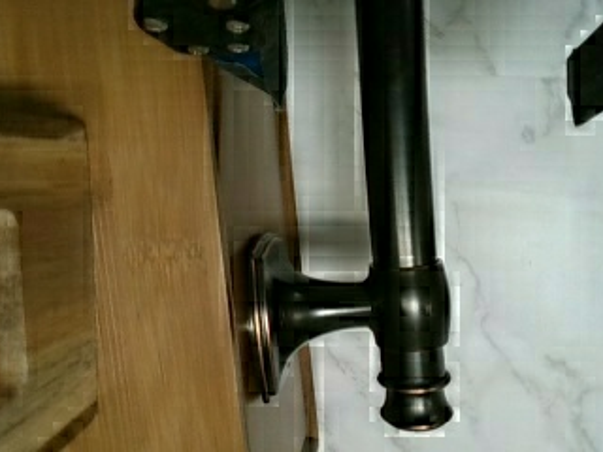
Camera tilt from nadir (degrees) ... 12
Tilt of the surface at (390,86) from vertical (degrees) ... 84
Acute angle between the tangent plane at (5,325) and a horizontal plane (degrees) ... 35
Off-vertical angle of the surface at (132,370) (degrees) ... 89
